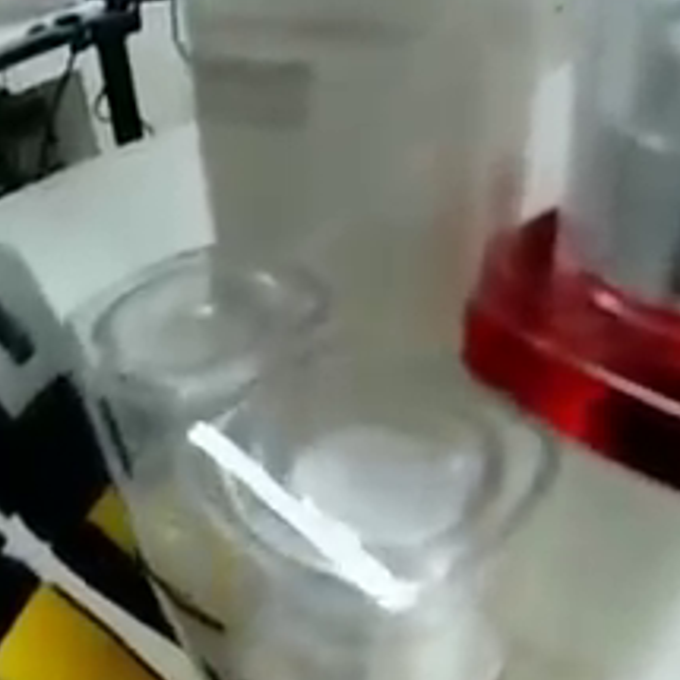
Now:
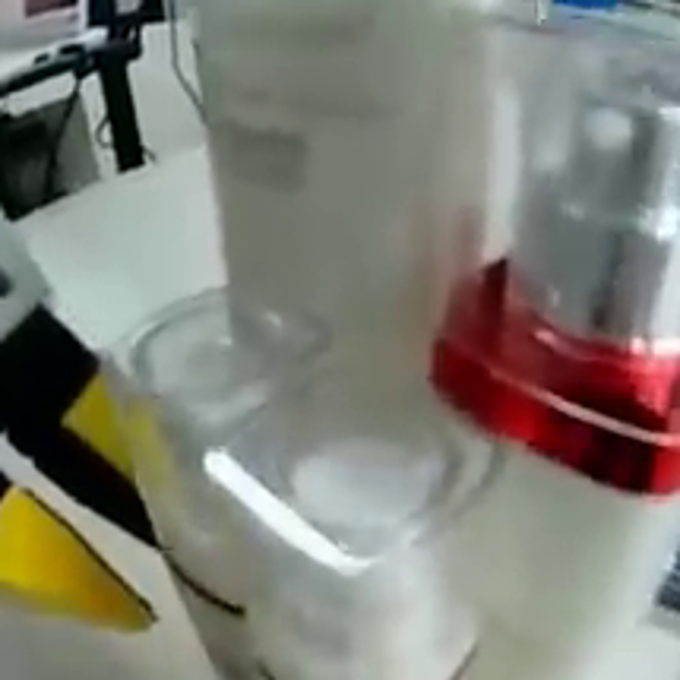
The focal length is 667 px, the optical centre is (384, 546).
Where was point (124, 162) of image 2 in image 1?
[122, 136]
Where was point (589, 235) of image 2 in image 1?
[672, 174]
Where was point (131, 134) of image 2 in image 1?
[129, 107]
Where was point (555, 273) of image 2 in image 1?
[623, 223]
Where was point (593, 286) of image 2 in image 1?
[673, 236]
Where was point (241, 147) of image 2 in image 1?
[231, 87]
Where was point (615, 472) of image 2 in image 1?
out of view
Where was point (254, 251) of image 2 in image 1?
[246, 206]
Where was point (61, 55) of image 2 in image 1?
[58, 26]
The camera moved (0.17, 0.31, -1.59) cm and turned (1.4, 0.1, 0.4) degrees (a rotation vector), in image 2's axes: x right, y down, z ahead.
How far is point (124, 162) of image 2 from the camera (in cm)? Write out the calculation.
Same point in image 1: (122, 136)
Lens distortion: too large to triangulate
Depth ≈ 64.6 cm
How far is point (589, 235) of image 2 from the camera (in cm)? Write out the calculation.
Same point in image 1: (672, 174)
Lens distortion: too large to triangulate
Depth ≈ 6.2 cm
